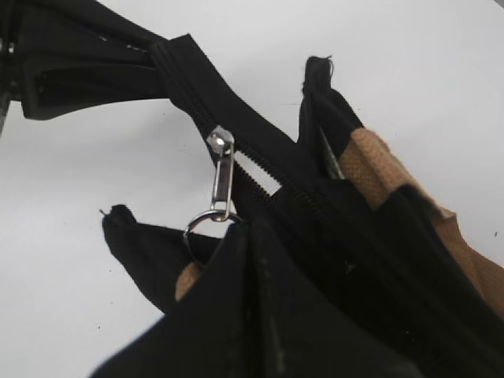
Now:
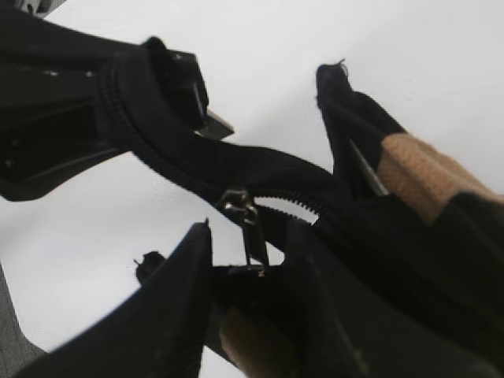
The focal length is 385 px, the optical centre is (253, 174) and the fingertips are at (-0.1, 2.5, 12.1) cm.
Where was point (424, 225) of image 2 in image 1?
[369, 209]
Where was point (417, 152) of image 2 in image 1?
[378, 146]
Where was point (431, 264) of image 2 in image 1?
[374, 238]
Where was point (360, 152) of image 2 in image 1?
[327, 140]
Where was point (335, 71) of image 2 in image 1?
[323, 64]
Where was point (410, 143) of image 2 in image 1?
[373, 138]
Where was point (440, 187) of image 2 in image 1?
[392, 177]
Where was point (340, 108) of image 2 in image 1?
[322, 98]
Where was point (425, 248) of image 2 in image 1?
[370, 225]
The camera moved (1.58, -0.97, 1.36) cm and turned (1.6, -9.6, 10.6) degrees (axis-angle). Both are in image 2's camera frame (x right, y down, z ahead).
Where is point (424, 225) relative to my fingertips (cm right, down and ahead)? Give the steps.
In image 1: (369, 209)
Lens distortion: small
With the camera's turn undone = (369, 209) rotated by (-1.6, 9.6, -10.6) degrees = (450, 193)
Disparity in y = 193 - 225 = -32 px
Pixels from centre = 193 - 174 = 19 px
Depth = (focal length * move down - pixels from centre * move ahead) / disparity = (385 * (-0.97) - 19 * 1.36) / (-32) = (-373.45 - 25.84) / (-32) = -399.29 / (-32) = 12.5 cm
Right of the camera = (x - centre x) * depth / focal length = (424 - 253) * 12.5 / 385 = 5.6 cm
Down from the camera = (y - centre y) * depth / focal length = (225 - 174) * 12.5 / 385 = 1.7 cm
From the fingertips = (right, down, depth) - fingertips = (5.6, 1.7, 12.5) - (-0.1, 2.5, 12.1) = (5.7, -0.8, 0.4) cm
Between the fingers? no
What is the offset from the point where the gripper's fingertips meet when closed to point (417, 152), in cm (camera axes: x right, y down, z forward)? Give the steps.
In image 1: (378, 146)
Lens distortion: small
With the camera's turn undone = (378, 146) rotated by (-1.6, 9.6, -10.6) degrees = (446, 125)
Disparity in x = 446 - 417 = 29 px
Pixels from centre = 446 - 253 = 193 px
Depth = (focal length * move right - pixels from centre * move ahead) / disparity = (385 * 1.58 - 193 * 1.36) / 29 = (608.3 - 262.48) / 29 = 345.82 / 29 = 11.9 cm
Right of the camera = (x - centre x) * depth / focal length = (417 - 253) * 11.9 / 385 = 5.1 cm
Down from the camera = (y - centre y) * depth / focal length = (152 - 174) * 11.9 / 385 = -0.7 cm
From the fingertips = (right, down, depth) - fingertips = (5.1, -0.7, 11.9) - (-0.1, 2.5, 12.1) = (5.2, -3.2, -0.2) cm
Between the fingers? no
